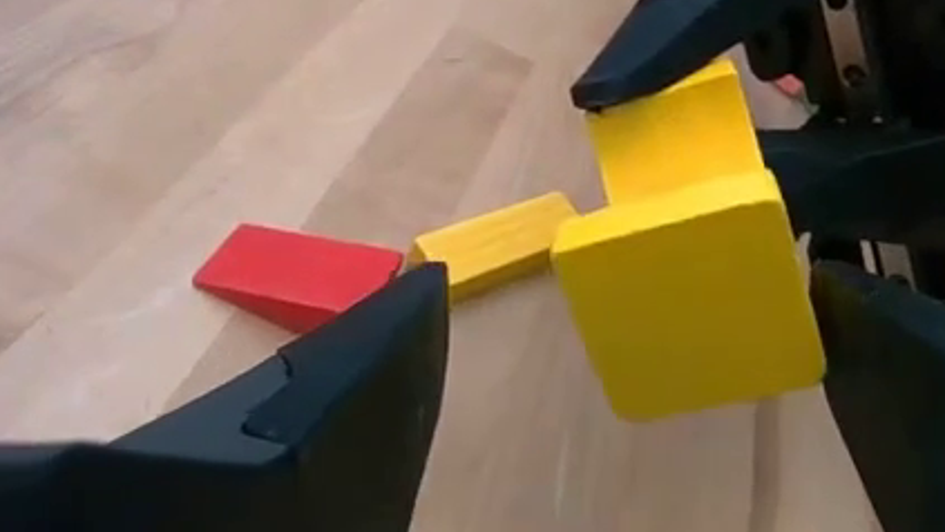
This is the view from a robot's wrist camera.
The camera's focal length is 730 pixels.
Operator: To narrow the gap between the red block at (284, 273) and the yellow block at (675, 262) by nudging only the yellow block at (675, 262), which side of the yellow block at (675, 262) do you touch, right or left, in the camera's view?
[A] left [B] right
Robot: B
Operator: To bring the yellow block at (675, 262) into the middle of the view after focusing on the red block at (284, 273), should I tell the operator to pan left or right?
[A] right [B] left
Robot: A
